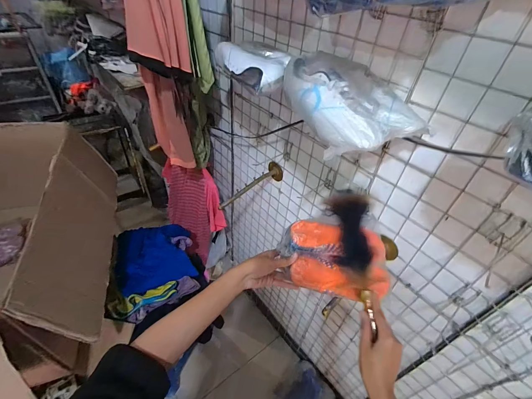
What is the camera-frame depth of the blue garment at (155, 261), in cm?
97.4
